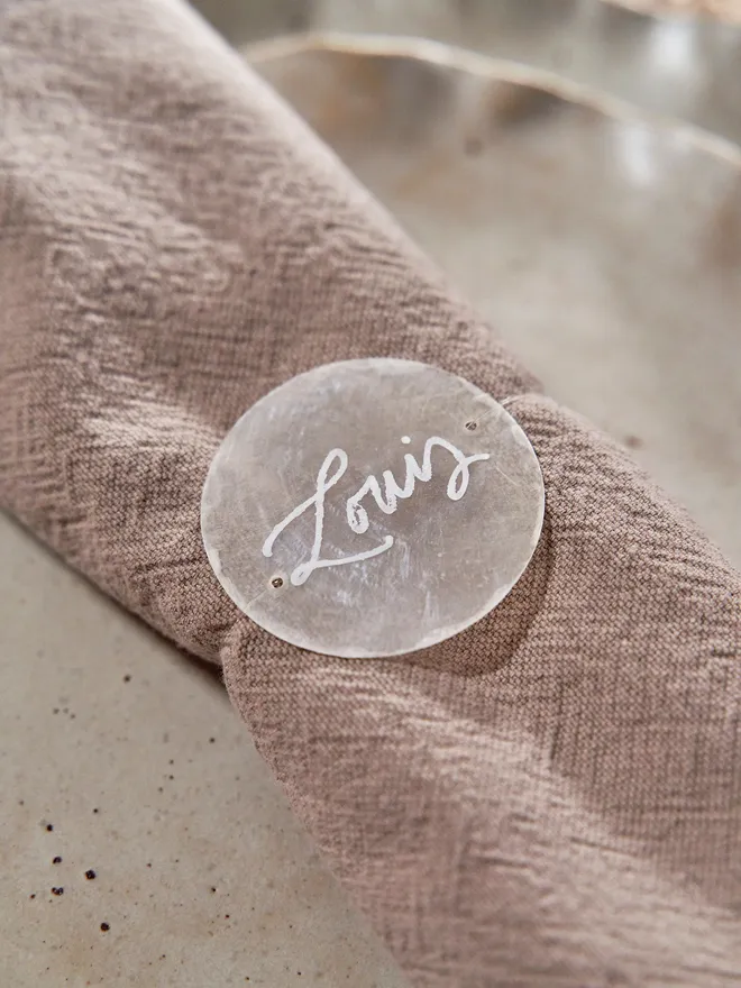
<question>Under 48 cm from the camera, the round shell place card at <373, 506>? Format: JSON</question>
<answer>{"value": true}</answer>
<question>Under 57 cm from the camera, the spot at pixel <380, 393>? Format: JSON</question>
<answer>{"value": true}</answer>
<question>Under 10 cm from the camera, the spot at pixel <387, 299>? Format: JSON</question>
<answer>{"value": false}</answer>
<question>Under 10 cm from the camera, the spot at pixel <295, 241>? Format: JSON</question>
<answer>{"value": false}</answer>
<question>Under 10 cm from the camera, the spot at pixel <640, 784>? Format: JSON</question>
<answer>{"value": false}</answer>
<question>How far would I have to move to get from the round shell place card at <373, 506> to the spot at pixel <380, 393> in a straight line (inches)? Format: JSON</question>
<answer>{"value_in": 0.8}</answer>
